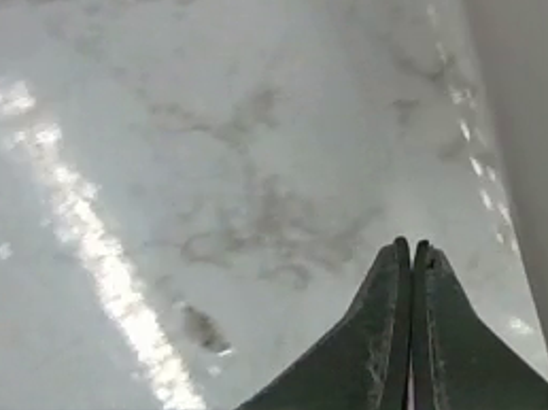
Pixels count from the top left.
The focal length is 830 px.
Where along the depth axis is the point at (544,283), counting from the camera? Answer: 17.5 centimeters.
Which one is less deep in the scene, the point at (451,387) or the point at (287,94)? Answer: The point at (451,387).
am i right that the point at (362,345) is further from camera than the point at (141,234)
(Y/N) Answer: N.
Which has more distance from the camera: the point at (400,347) or the point at (1,149)? Answer: The point at (1,149).
Measure the straight-line distance from the point at (287,94) to the point at (451,387). Answer: 8.8 centimeters.
